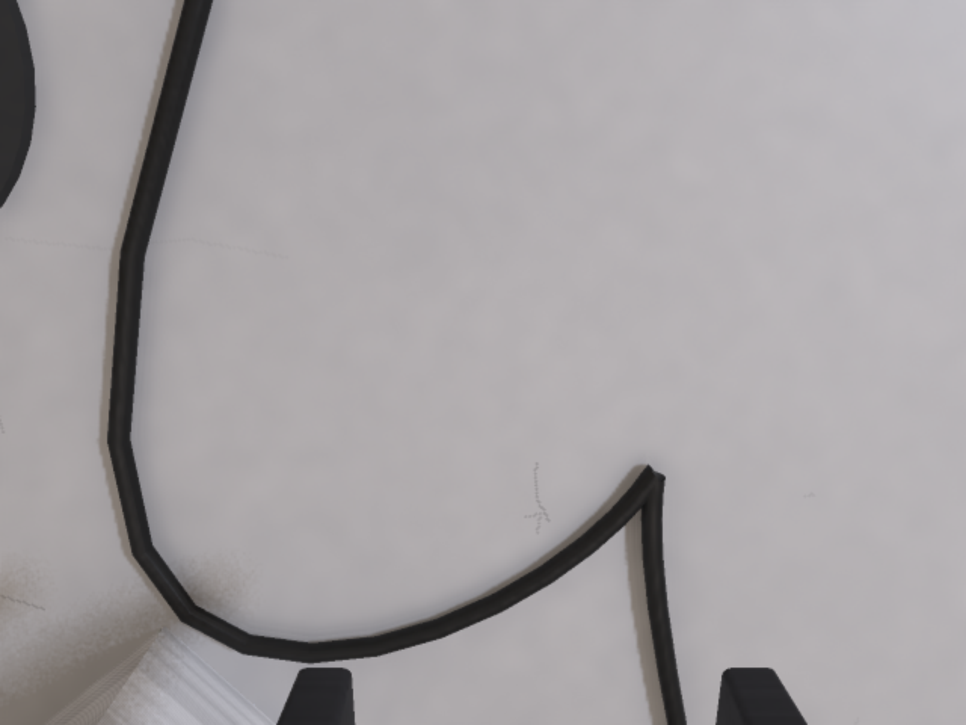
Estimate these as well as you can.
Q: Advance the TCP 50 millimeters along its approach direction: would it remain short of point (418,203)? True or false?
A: true
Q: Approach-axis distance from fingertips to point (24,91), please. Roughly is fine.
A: approx. 100 millimeters
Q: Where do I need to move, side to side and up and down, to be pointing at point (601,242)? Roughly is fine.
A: right: 21 millimeters, then up: 39 millimeters
